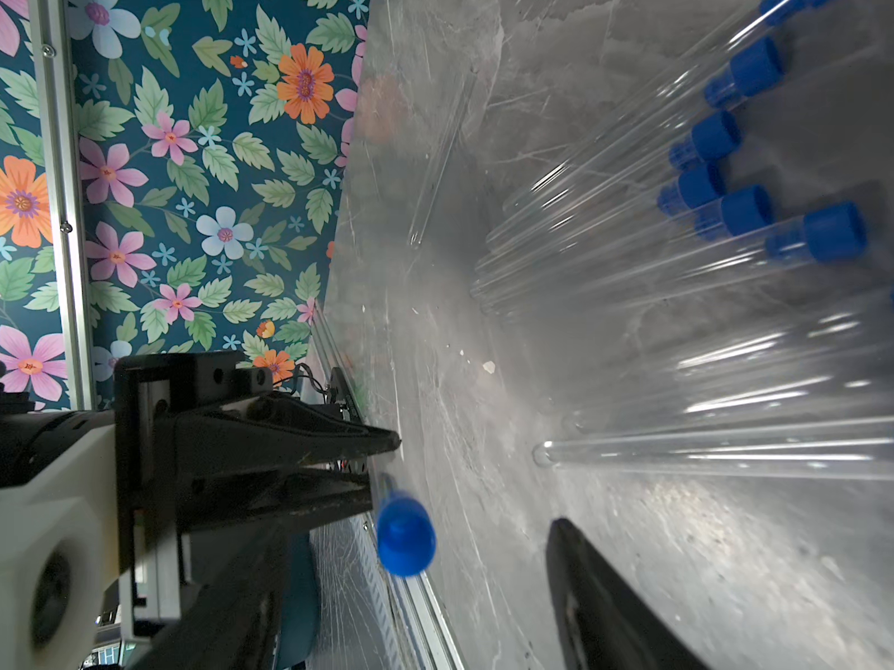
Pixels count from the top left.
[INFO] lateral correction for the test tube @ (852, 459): right
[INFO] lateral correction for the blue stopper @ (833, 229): right
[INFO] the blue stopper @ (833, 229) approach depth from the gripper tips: 5.2 centimetres
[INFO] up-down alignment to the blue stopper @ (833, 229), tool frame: 6.2 centimetres up
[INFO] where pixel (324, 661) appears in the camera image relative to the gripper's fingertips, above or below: below
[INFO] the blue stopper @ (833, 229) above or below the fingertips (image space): above
